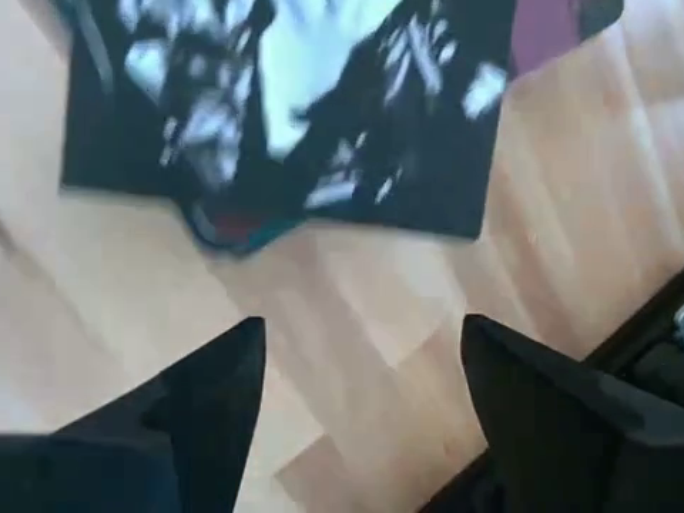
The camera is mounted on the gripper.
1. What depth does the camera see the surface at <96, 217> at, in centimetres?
It's 17.9 centimetres away.
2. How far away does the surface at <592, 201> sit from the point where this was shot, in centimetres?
About 27.4 centimetres.
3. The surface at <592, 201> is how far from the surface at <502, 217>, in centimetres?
6.5 centimetres or so.
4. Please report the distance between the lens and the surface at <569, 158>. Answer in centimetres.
Close to 26.3 centimetres.
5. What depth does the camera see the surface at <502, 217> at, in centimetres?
Around 25.2 centimetres.
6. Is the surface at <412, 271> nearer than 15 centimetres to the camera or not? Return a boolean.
false
